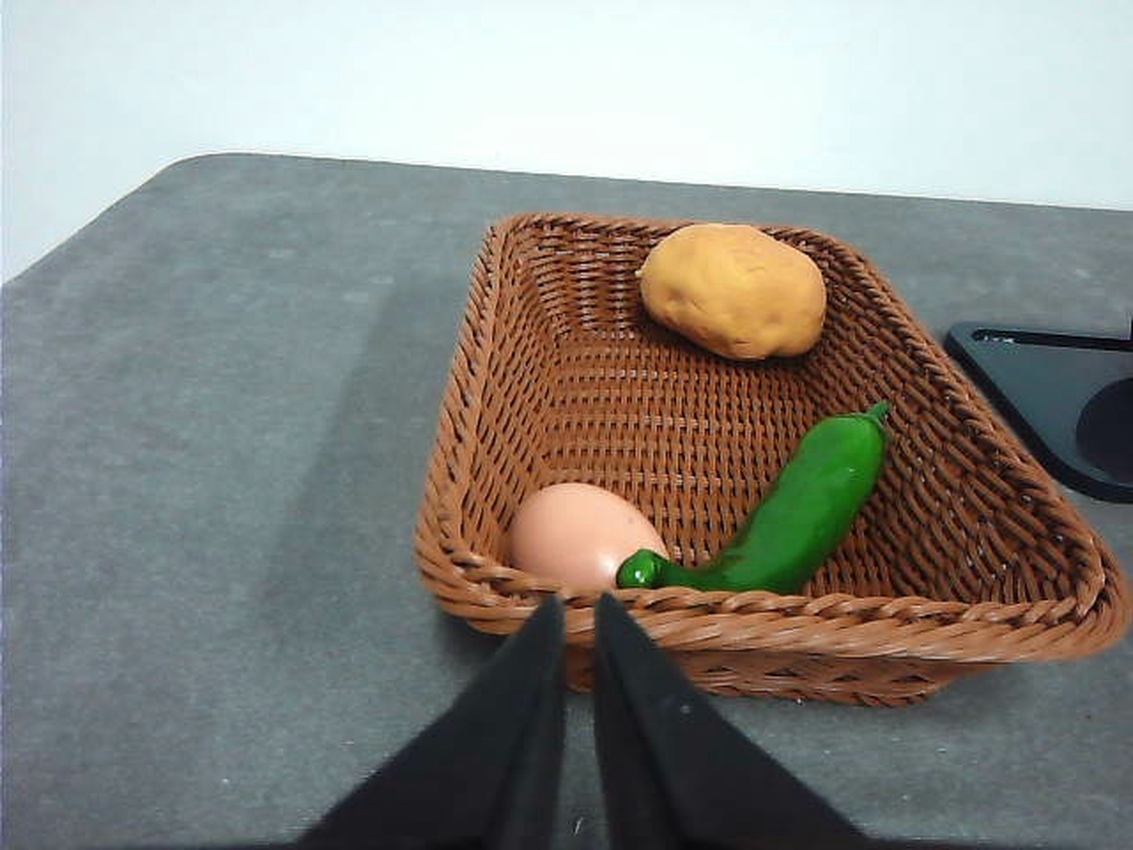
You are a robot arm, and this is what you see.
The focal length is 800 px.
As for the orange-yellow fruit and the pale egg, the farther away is the orange-yellow fruit.
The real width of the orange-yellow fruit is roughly 0.063 meters.
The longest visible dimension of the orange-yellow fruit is 0.093 meters.
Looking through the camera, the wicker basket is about 0.391 meters away.
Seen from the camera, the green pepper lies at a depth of 0.272 meters.
